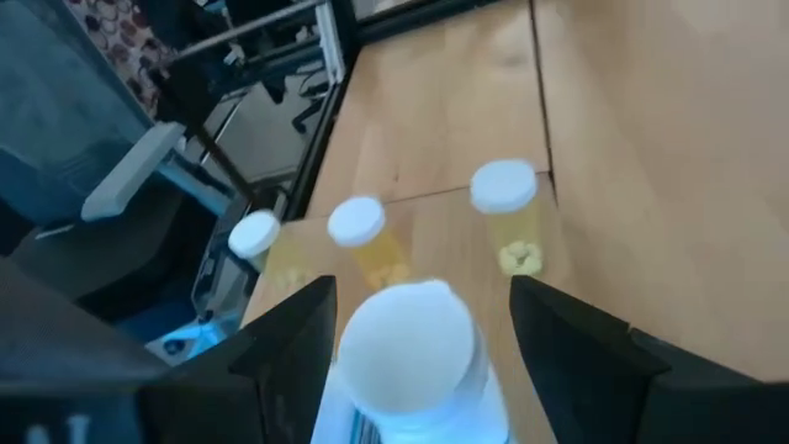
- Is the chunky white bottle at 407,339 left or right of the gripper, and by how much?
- 0.007 m to the left
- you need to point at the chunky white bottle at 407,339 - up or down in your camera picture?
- down
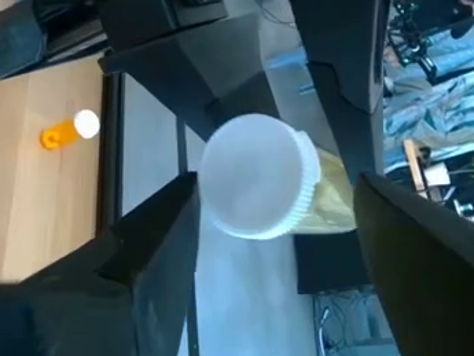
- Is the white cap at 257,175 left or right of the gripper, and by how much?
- 0.004 m to the left
